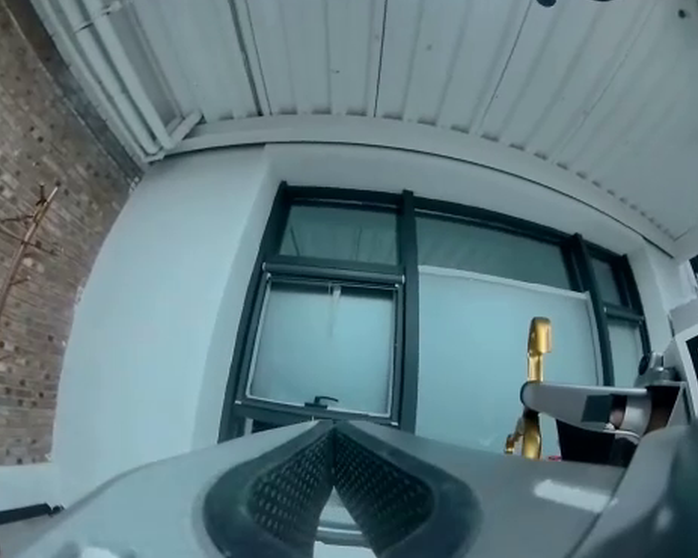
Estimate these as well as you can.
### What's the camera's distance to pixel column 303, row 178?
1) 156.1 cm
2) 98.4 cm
1)

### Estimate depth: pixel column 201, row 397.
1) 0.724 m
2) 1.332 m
1)

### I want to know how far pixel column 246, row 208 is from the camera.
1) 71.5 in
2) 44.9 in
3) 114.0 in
2)

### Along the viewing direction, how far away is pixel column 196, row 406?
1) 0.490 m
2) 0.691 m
2)

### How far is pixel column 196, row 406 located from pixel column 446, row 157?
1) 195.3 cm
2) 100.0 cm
1)

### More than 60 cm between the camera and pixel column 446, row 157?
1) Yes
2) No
1)

